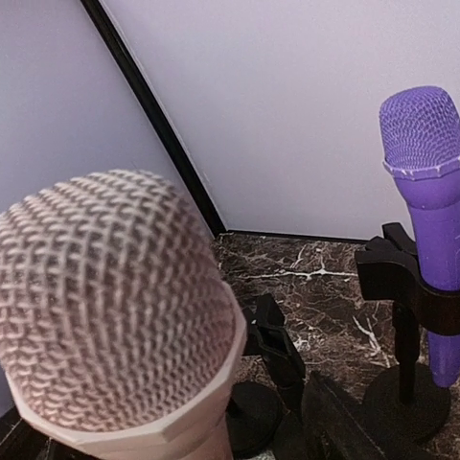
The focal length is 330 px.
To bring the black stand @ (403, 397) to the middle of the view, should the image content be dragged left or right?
Left

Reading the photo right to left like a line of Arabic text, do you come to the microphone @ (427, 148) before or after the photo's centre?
Before

